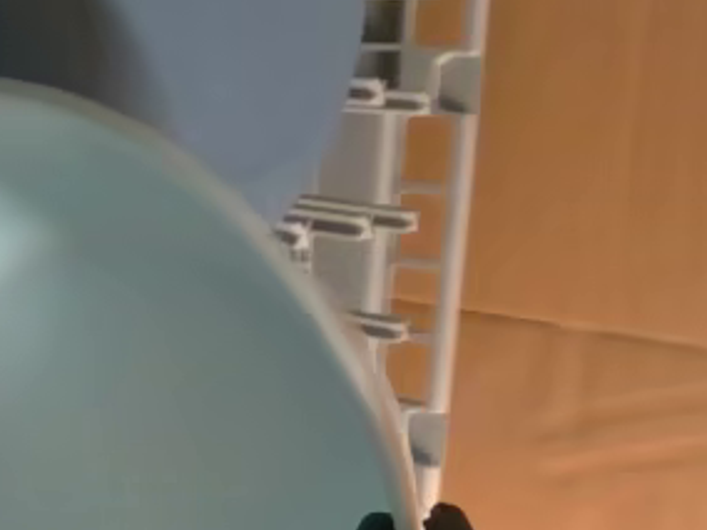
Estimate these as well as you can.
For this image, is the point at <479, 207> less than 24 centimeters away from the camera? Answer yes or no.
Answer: no
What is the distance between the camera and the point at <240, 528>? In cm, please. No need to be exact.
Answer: 13
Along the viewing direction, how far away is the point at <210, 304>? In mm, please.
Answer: 127
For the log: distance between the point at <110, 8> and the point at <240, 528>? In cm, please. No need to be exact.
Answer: 10
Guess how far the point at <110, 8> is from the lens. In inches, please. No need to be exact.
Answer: 6
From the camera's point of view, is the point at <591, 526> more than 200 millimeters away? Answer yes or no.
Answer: yes
